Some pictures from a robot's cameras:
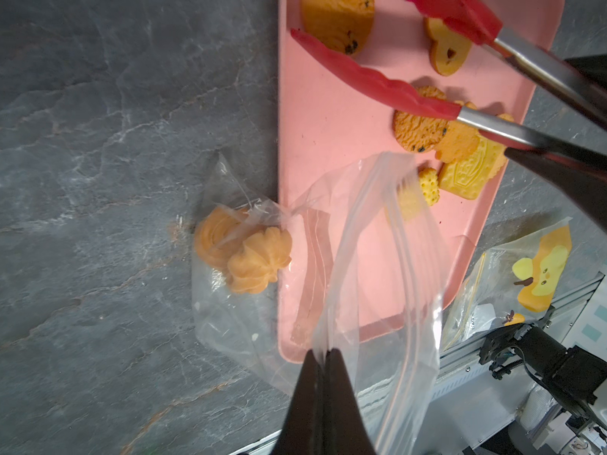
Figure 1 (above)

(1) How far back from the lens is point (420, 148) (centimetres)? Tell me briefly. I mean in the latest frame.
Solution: The camera depth at point (420, 148) is 17.8 cm.
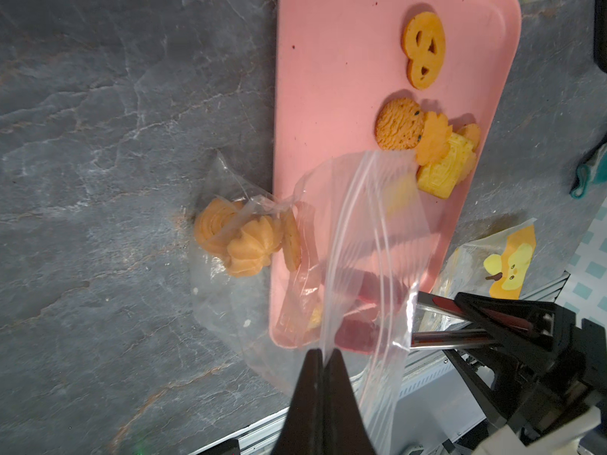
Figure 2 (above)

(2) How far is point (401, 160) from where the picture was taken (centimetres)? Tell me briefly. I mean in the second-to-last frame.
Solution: Point (401, 160) lies at roughly 19.1 cm from the camera.
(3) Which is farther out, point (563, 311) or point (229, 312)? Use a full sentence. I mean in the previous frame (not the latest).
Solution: In terms of distance to the camera, between point (563, 311) and point (229, 312) the larger belongs to point (563, 311).
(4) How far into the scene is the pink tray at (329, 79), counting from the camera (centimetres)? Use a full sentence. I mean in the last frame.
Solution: Along the camera's viewing axis, the pink tray at (329, 79) is 17.2 cm out.
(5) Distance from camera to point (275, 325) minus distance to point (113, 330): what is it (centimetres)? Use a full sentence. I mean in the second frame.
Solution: The depth of point (275, 325) exceeds that of point (113, 330) by 5.2 cm.
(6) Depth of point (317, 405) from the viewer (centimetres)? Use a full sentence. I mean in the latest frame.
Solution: Seen from the camera, point (317, 405) lies at a depth of 7.2 cm.
